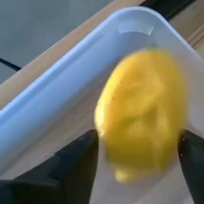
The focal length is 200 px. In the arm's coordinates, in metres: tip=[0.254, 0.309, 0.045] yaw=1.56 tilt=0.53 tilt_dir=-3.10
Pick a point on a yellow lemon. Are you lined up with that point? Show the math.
Yellow lemon: at (139, 109)
Spot straight below the gripper: (140, 139)
Error right in the image ≈ 0.000 m
Error up in the image ≈ 0.016 m
Image right, in the arm's axes = (cos(yaw), sin(yaw)) = (cos(1.56), sin(1.56)) = (0.011, 1.000)
Image up, in the arm's axes = (-sin(yaw), cos(yaw)) = (-1.000, 0.011)
Move = error right · image right + error up · image up = 0.000 · (0.011, 1.000) + 0.016 · (-1.000, 0.011) = (-0.016, 0.000) m
Target = tip + move = (0.254, 0.309) + (-0.016, 0.000) = (0.238, 0.309) m
Length of the move = √((-0.016)² + 0.000²) = 0.016 m
Lined up (within 0.02 m)? 0.016 < 0.02, so yes
